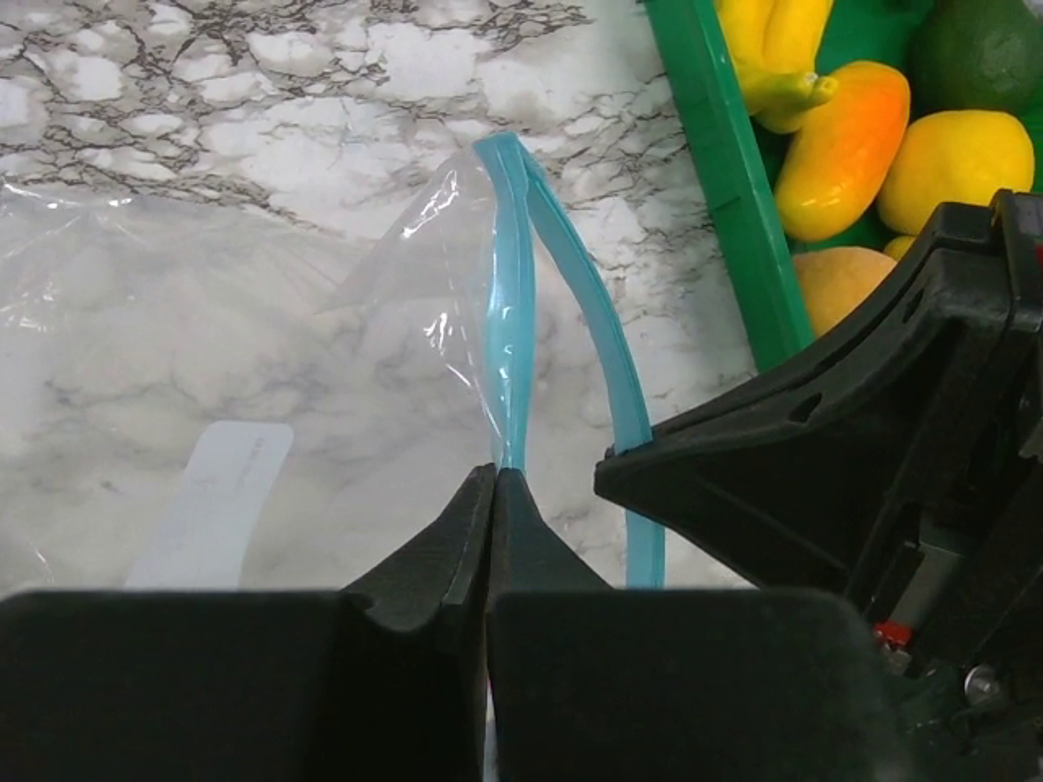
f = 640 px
direction to move the lemon at [957, 155] to reach the green tray at [737, 155], left or right: left
Horizontal centring requires the food at [844, 145] to move toward the left.
